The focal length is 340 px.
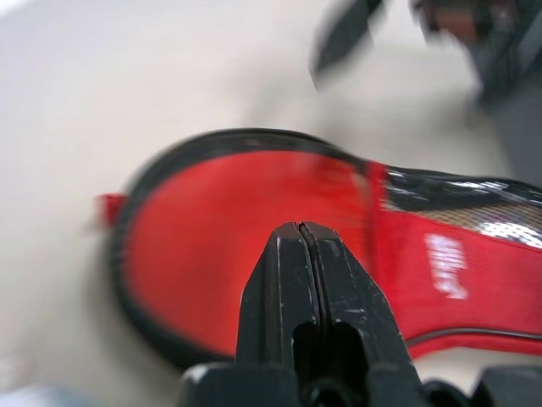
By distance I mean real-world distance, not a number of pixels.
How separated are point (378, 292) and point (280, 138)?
0.559 feet

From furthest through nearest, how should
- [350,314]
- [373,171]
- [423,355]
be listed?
[373,171], [423,355], [350,314]

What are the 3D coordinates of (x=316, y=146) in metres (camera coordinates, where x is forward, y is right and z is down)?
(0.225, 0.030, -0.039)

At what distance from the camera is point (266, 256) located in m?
0.08

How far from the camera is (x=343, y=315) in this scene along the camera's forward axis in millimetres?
60

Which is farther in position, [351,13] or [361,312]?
[351,13]

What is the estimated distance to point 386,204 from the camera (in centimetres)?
19.1

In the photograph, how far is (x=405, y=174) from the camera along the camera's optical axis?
204 mm

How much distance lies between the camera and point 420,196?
7.66 inches

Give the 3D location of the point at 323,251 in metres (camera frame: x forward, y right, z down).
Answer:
(0.074, 0.012, 0.010)

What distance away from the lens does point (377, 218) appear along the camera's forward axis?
18.5 cm

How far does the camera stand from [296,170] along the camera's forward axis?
21.3 centimetres

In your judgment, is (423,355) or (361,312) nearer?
(361,312)

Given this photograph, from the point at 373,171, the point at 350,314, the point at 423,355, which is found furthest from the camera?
the point at 373,171

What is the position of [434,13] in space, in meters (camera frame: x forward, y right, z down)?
(0.181, 0.090, -0.105)

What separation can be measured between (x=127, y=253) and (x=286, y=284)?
0.404 ft

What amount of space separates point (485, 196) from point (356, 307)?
0.18 metres

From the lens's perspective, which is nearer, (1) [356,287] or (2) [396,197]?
(1) [356,287]

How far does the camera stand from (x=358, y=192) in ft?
0.65

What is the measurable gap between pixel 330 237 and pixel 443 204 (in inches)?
5.68

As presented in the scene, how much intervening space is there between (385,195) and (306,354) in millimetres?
150

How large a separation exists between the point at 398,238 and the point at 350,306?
12.5 cm

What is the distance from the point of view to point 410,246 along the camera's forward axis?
17.3 cm
